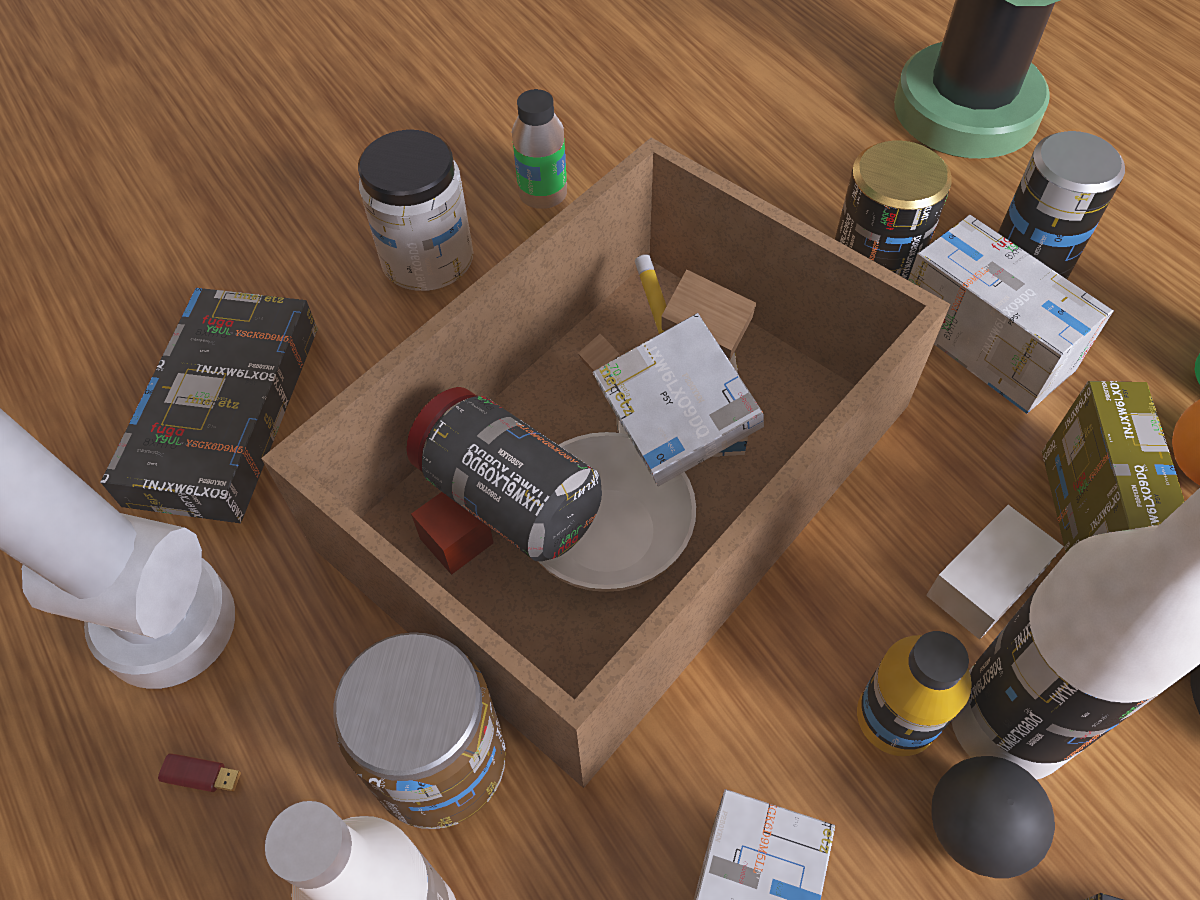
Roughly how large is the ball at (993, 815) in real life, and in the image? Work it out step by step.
True span ≈ 6.4 cm
Endpoints: (952, 857), (1033, 777)
Span in the image = √((1033 − 952)² + (857 − 777)²) = 114 px
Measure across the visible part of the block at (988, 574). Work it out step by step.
True span ≈ 8.5 cm
Endpoints: (951, 615), (1035, 525)
Span in the image = √((1035 − 951)² + (615 − 525)²) = 123 px
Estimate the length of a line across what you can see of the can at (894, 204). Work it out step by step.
True span ≈ 7.1 cm
Endpoints: (848, 188), (937, 220)
Span in the image = √((937 − 848)² + (220 − 188)²) = 95 px
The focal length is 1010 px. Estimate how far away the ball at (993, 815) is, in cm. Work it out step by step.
Depth = focal length × true span / span in the image = 1010 × 6.4 / 114 = 56.7 cm
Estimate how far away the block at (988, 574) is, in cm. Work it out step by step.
Depth = focal length × true span / span in the image = 1010 × 8.5 / 123 = 69.8 cm
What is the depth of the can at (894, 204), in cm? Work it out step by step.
Depth = focal length × true span / span in the image = 1010 × 7.1 / 95 = 75.5 cm
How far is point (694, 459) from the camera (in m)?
0.67
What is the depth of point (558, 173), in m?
0.88
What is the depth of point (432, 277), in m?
0.83
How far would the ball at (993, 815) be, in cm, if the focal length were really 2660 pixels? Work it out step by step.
Depth = focal length × true span / span in the image = 2660 × 6.4 / 114 = 149.3 cm
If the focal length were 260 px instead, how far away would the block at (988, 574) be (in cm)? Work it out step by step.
Depth = focal length × true span / span in the image = 260 × 8.5 / 123 = 18.0 cm
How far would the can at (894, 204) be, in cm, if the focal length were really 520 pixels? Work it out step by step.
Depth = focal length × true span / span in the image = 520 × 7.1 / 95 = 38.9 cm
